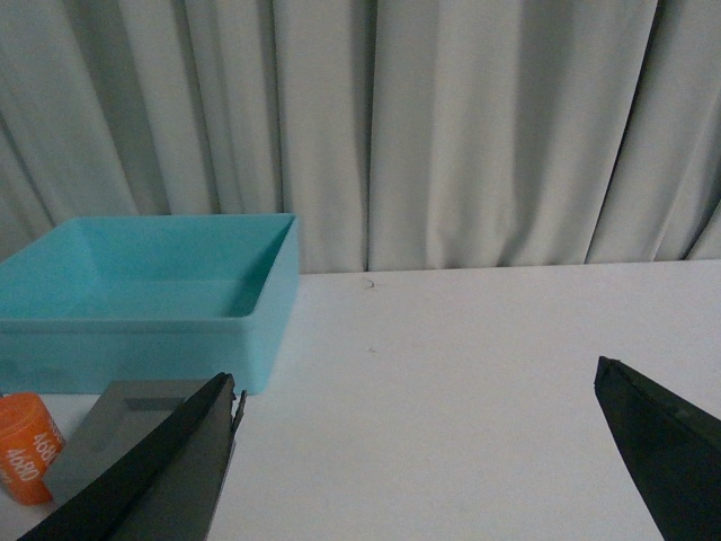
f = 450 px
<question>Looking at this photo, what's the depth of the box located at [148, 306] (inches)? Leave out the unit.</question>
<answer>23</answer>
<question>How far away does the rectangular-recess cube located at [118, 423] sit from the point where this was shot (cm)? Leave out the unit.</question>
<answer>34</answer>
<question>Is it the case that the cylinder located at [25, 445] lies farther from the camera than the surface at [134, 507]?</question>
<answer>Yes</answer>
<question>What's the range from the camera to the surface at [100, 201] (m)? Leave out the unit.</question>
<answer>0.60</answer>
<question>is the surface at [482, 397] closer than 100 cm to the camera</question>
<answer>Yes</answer>
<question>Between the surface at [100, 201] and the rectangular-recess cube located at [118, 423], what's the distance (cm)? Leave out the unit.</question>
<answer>37</answer>
